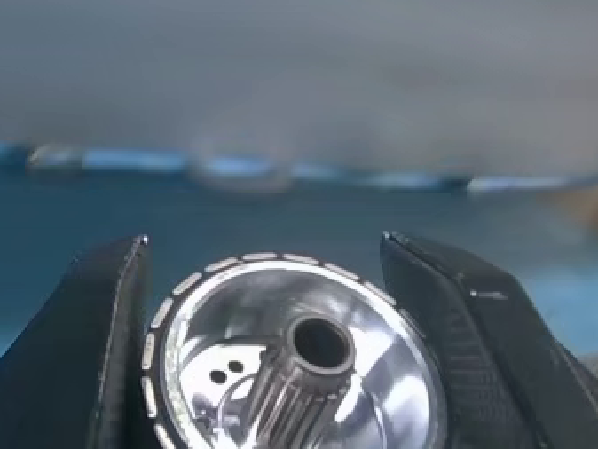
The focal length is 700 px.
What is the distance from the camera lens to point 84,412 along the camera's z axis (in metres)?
0.061

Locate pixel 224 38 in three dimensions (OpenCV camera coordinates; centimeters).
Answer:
(-6.0, -14.9, 54.4)

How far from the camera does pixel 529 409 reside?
70 millimetres

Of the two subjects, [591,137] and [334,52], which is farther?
[591,137]

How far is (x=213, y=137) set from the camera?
0.584 meters

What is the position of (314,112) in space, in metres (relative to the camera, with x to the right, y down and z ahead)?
(0.013, -0.098, 0.612)

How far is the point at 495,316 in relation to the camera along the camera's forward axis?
0.081 meters

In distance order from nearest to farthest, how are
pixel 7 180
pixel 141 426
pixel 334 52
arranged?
pixel 141 426 → pixel 7 180 → pixel 334 52

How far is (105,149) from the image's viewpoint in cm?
55.2

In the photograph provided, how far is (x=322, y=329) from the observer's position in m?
0.080

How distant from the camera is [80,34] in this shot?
1.627 ft

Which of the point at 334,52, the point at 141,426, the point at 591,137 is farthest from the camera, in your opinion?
the point at 591,137

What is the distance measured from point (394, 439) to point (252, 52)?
1.664 feet

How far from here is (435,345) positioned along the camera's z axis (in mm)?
89

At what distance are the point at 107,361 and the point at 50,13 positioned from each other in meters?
0.473

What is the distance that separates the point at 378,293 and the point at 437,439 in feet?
0.064

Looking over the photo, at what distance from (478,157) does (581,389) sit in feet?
2.191

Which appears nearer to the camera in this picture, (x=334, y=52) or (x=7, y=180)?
(x=7, y=180)

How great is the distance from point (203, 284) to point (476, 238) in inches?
21.38

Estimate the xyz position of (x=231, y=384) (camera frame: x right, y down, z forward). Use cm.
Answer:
(-0.8, 1.9, 8.2)

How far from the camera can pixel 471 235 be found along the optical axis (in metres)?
0.611
